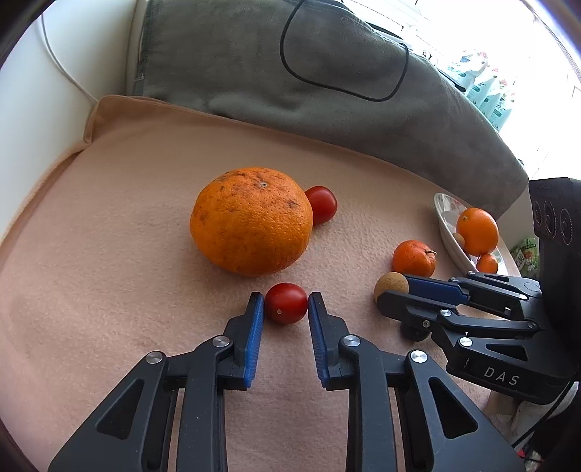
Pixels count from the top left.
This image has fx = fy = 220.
**What's the depth of the spot at pixel (204, 358) in this frame?**
0.067 m.

**What's the depth of the small red tomato at pixel (285, 303) in this frame?**
0.114 m.

**What's the depth of the grey cushion at pixel (293, 63) in this frame?**
0.192 m.

**What's the depth of the spot at pixel (215, 197) in this frame?**
0.108 m.

**What's the depth of the spot at pixel (200, 86) in this frame?**
0.217 m.

**What's the depth of the spot at pixel (205, 161) in this frame?**
0.194 m.

